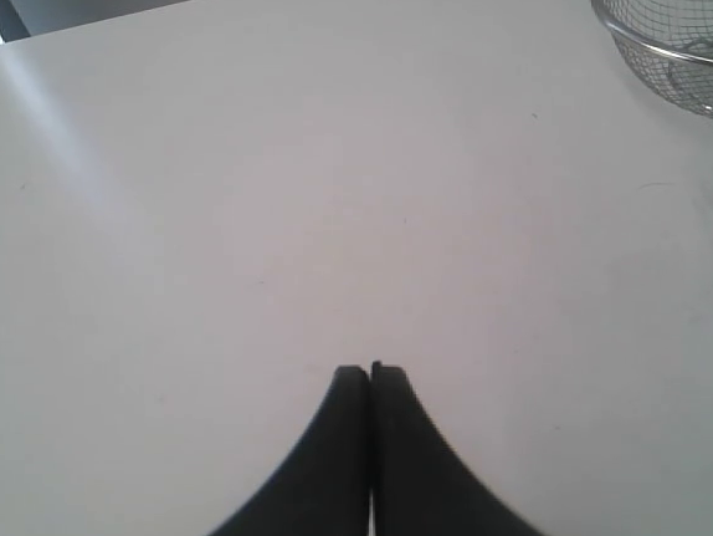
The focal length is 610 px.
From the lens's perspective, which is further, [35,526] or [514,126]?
[514,126]

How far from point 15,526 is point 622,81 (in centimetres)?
40.9

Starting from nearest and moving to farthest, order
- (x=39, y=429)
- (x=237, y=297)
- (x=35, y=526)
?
1. (x=35, y=526)
2. (x=39, y=429)
3. (x=237, y=297)

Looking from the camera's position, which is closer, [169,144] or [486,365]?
[486,365]

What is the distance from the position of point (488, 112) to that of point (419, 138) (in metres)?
0.050

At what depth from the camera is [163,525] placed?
241mm

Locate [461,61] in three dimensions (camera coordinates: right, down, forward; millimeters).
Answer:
(78, -153, 450)

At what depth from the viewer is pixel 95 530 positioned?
24.4 cm

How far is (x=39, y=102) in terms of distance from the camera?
0.531 metres

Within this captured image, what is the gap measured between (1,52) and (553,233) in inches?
23.50

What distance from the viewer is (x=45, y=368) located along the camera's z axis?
31.0 cm

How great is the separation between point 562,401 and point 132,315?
0.217 m

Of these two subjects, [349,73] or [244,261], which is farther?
[349,73]

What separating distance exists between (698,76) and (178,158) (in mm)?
342

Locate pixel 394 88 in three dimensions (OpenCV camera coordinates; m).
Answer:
(0.028, -0.130, 0.442)

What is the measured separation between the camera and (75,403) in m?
0.290

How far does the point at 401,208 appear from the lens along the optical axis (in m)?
0.349

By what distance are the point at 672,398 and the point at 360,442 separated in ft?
0.640

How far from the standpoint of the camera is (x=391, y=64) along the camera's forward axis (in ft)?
1.529

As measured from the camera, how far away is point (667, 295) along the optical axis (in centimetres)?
27.4

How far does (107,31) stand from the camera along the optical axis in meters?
0.615

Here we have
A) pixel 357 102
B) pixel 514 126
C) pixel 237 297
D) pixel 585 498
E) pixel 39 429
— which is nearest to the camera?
pixel 585 498

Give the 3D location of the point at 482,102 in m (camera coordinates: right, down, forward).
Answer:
(0.085, -0.111, 0.408)
